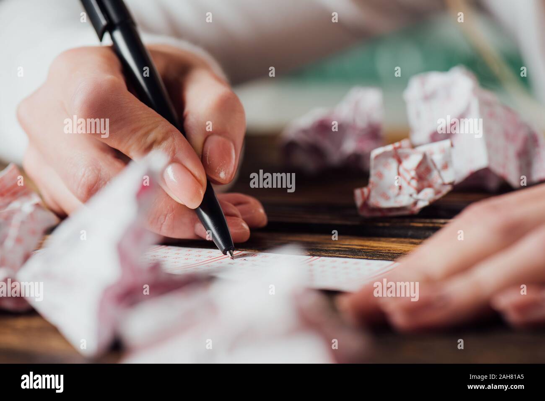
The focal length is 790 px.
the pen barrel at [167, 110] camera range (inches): 10
